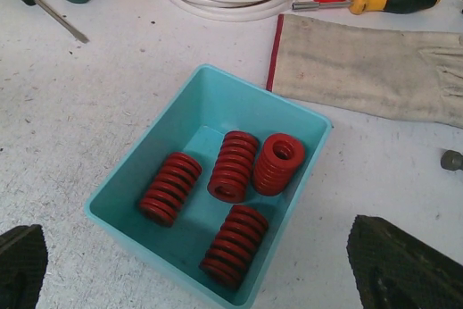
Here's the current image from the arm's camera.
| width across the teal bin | 10.6 cm. |
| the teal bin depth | 29.6 cm. |
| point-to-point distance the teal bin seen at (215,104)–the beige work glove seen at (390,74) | 18.4 cm. |
